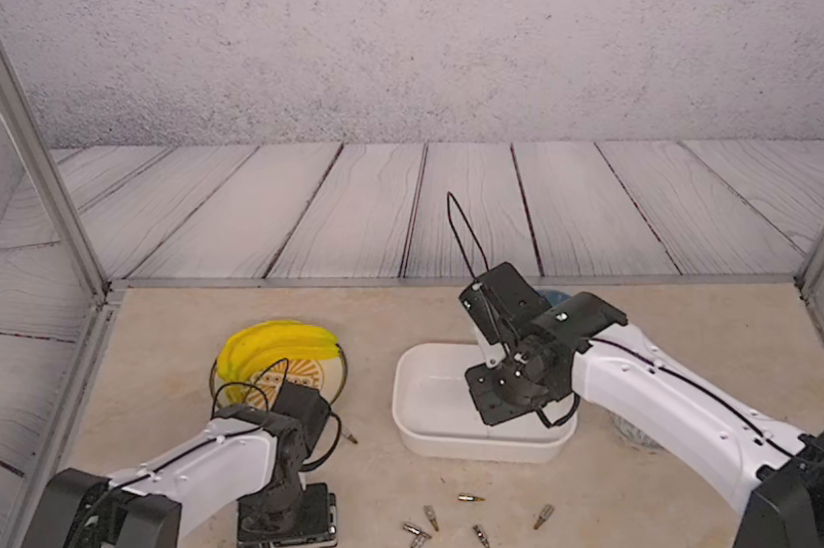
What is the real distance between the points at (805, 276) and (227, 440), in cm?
102.3
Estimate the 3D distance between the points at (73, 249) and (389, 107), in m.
0.551
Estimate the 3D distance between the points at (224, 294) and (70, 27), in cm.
44.5
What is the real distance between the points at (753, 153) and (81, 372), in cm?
105.8
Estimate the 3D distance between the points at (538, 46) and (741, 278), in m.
0.561
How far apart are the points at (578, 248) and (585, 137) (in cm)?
21.6
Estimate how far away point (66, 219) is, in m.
1.142
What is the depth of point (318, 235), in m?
1.202
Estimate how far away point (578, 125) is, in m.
1.061
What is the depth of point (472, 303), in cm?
73.4
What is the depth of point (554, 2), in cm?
92.9
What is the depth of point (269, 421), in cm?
69.8
